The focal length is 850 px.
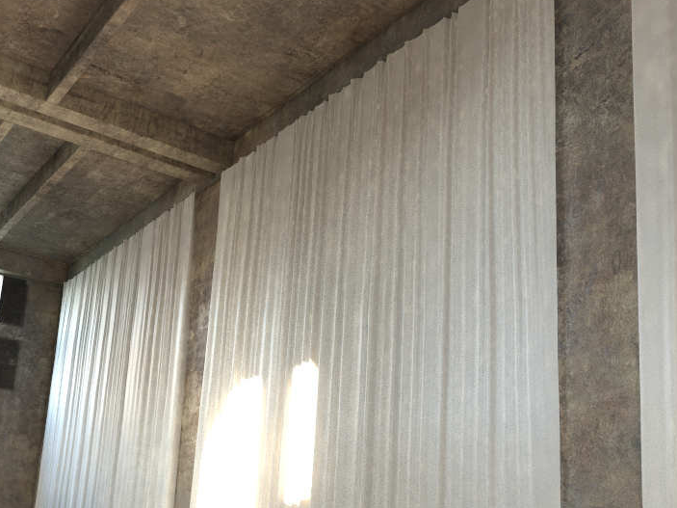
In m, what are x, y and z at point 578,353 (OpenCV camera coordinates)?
(2.41, 1.01, 8.66)

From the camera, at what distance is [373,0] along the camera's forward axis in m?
12.6

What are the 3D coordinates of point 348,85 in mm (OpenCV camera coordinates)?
(130, -2544, 13401)

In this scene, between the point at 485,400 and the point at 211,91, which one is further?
the point at 211,91

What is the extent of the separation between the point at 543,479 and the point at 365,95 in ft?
21.6

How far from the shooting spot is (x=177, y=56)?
45.9 ft

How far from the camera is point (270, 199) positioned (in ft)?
47.3

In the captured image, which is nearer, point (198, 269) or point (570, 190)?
point (570, 190)

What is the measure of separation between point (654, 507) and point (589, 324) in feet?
6.57

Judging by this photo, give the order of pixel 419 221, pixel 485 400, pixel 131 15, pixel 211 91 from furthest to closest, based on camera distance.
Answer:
pixel 211 91, pixel 131 15, pixel 419 221, pixel 485 400

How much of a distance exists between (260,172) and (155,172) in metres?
3.87

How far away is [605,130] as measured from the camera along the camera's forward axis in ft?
30.3

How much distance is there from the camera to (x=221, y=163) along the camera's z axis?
16232 mm

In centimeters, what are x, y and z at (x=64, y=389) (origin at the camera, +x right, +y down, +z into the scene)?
(-696, 341, 2083)

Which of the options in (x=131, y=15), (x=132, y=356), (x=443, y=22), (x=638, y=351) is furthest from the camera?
(x=132, y=356)

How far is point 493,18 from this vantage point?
1097 cm

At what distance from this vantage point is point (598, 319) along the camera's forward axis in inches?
338

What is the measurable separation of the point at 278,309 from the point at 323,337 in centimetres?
146

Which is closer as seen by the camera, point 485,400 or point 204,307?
point 485,400

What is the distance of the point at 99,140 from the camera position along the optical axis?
15.5 m

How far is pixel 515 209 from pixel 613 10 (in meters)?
2.28

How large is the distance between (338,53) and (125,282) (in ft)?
26.3

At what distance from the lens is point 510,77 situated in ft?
34.0
